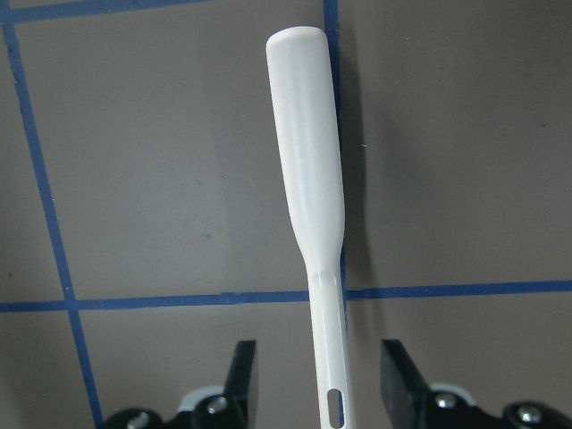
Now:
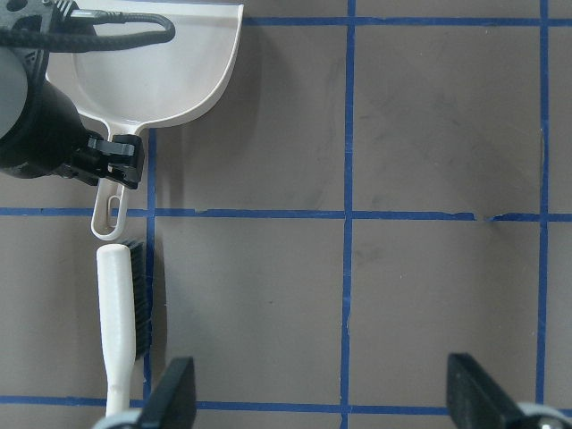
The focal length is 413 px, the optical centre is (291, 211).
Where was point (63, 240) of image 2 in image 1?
[180, 52]
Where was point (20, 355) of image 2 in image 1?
[142, 242]
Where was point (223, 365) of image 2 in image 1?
[459, 233]
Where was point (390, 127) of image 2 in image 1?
out of view
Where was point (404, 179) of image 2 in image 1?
out of view
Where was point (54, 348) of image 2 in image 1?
[192, 227]
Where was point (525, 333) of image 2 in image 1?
out of view
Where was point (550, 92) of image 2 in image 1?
out of view
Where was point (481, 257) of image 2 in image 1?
out of view
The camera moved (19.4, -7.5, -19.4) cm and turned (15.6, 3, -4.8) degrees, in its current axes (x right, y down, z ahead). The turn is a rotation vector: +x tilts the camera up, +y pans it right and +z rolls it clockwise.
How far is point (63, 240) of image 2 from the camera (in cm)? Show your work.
In image 1: (180, 52)
Lens distortion: small
Corrected for the turn = (180, 52) rotated by (-15.6, -3, 4.8) degrees = (173, 161)
Shift in x = 173 - 63 = 110 px
Pixels from centre = 173 - 291 = -118 px
Depth = (focal length * move right - pixels from centre * move ahead) / shift = (413 * 19.4 - (-118) * (-19.4)) / 110 = (8012.2 - 2289.2) / 110 = 5723 / 110 = 52.0 cm
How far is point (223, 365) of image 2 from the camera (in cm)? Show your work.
In image 1: (459, 233)
Lens distortion: small
Corrected for the turn = (459, 233) rotated by (-15.6, -3, 4.8) degrees = (436, 363)
Shift in x = 436 - 223 = 213 px
Pixels from centre = 436 - 291 = 145 px
Depth = (focal length * move right - pixels from centre * move ahead) / shift = (413 * 19.4 - 145 * (-19.4)) / 213 = (8012.2 - (-2813)) / 213 = 10825.2 / 213 = 50.8 cm
